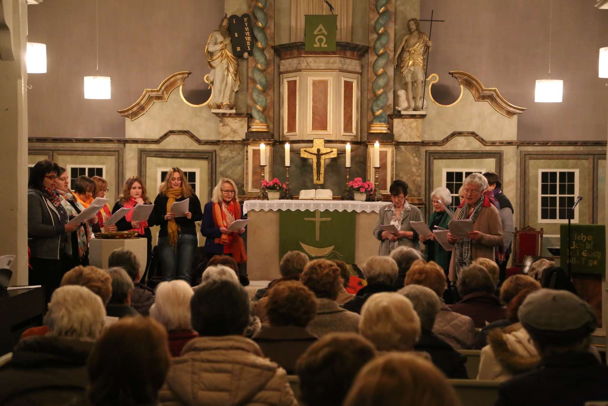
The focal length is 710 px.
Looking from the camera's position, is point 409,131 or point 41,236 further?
point 409,131

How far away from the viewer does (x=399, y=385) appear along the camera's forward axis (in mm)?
1374

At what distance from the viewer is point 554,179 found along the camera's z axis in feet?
43.3

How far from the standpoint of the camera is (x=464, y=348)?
12.5 feet

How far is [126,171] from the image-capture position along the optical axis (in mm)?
13109

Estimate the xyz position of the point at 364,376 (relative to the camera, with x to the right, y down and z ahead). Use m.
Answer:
(0.12, 0.35, 1.43)

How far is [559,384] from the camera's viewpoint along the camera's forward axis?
2.30 meters

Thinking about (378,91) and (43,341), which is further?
(378,91)

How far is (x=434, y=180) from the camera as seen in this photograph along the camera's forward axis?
1309cm

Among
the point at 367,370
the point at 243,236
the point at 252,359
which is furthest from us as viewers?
the point at 243,236

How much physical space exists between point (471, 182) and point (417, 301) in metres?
3.08

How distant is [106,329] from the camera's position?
2.10m

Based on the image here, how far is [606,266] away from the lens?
5.21 metres

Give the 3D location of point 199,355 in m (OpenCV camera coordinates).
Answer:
(-0.36, 0.53, 2.47)

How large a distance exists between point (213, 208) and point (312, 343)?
4783mm

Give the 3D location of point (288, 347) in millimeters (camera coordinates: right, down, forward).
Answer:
(-69, 634, 3107)

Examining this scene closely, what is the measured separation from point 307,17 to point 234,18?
1.45 meters

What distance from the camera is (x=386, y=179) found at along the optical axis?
497 inches

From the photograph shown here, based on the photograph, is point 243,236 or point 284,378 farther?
point 243,236

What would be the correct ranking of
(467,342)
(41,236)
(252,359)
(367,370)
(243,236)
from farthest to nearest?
1. (243,236)
2. (41,236)
3. (467,342)
4. (252,359)
5. (367,370)

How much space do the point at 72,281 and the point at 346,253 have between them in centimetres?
717

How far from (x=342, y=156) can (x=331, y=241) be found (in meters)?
2.84

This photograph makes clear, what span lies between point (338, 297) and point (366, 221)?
572cm
